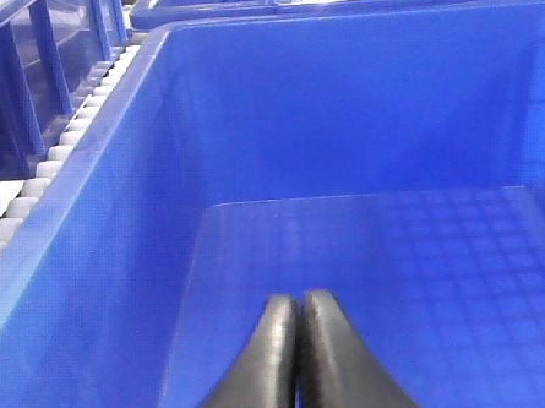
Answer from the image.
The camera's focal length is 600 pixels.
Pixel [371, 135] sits 49 cm from the camera.
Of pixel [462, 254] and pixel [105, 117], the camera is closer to pixel [105, 117].
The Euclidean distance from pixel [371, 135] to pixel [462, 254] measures 12 cm.
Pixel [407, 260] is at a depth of 44 cm.
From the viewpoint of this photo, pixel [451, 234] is 47 cm away.
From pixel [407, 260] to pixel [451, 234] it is 5 cm.
